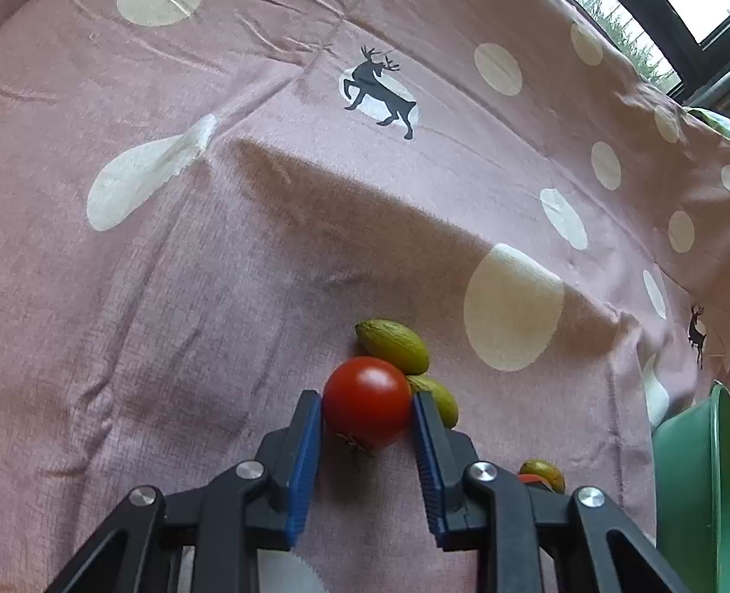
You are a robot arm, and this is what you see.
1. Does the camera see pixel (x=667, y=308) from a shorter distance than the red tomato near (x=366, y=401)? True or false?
false
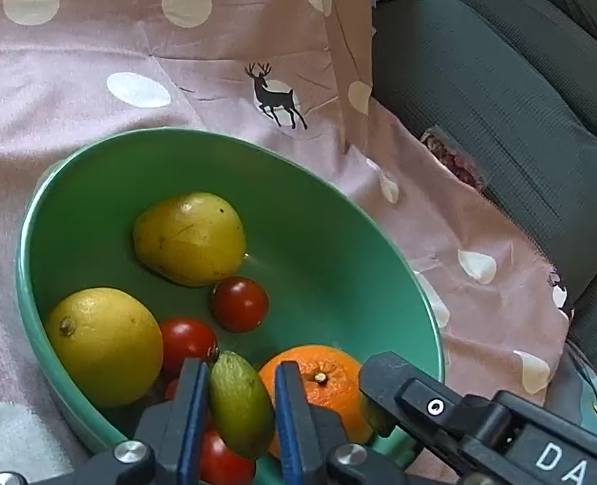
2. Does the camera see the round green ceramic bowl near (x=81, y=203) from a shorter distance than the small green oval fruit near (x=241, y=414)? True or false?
false
